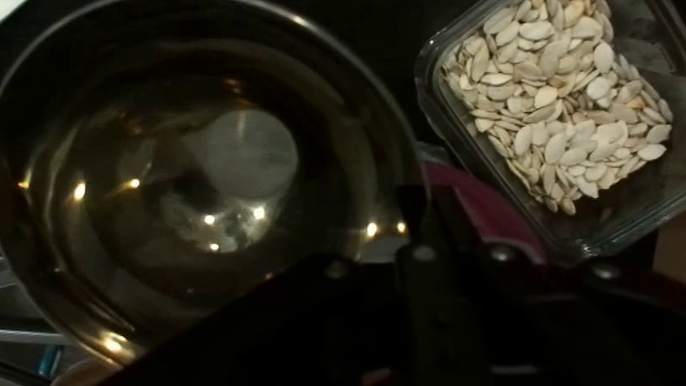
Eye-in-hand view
Distance (the shiny metal bowl located at (x=252, y=155), the pink lid located at (x=483, y=202)) - 134 mm
the shiny metal bowl located at (x=252, y=155) z-depth - 207 mm
distance from camera to the pink lid located at (x=483, y=202) - 299 mm
camera range to pixel (x=165, y=303) - 201 mm
greater camera distance (pixel (x=94, y=121), pixel (x=681, y=106)) - pixel (x=681, y=106)
est. distance pixel (x=94, y=121) to pixel (x=681, y=106) - 363 mm
pixel (x=152, y=304) z-depth - 200 mm
pixel (x=664, y=189) depth - 430 mm
